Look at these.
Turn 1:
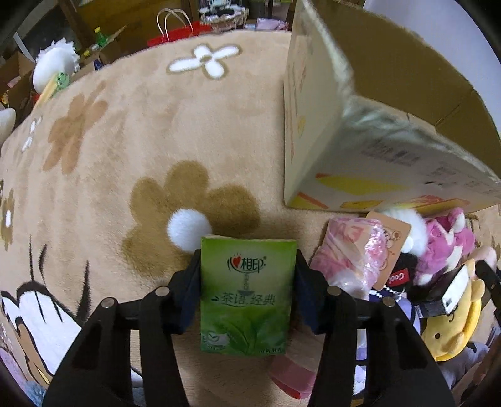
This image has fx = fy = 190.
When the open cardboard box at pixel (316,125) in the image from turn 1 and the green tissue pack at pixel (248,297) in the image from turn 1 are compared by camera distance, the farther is the green tissue pack.
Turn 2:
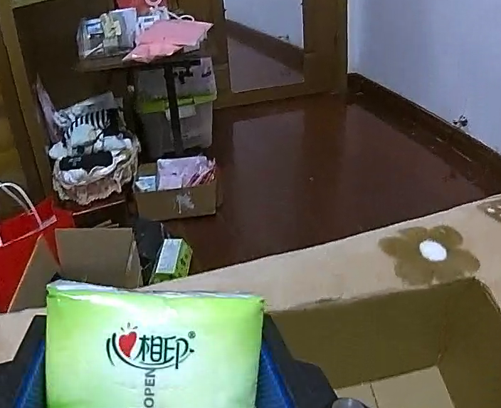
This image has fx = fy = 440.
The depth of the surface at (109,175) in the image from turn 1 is 14.7 cm.
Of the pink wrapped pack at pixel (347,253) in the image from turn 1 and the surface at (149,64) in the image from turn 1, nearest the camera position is the pink wrapped pack at pixel (347,253) in the image from turn 1.
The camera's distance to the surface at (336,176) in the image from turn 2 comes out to 154.5 cm.
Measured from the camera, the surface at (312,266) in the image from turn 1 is 12.4 cm away.
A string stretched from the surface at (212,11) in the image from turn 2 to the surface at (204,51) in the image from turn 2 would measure 71.1 cm.
